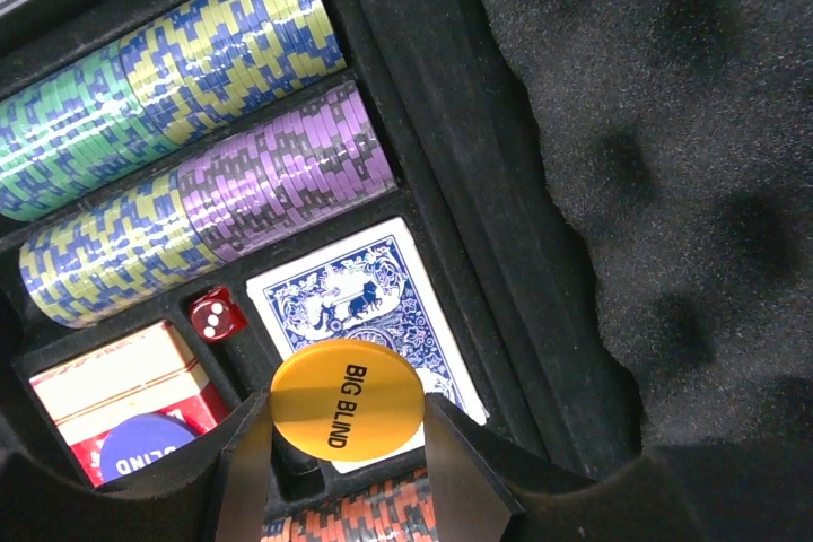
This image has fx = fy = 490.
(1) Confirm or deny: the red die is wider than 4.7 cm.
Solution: no
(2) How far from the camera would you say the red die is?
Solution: Around 19.4 cm.
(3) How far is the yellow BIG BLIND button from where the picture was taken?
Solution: It's about 14.6 cm away.
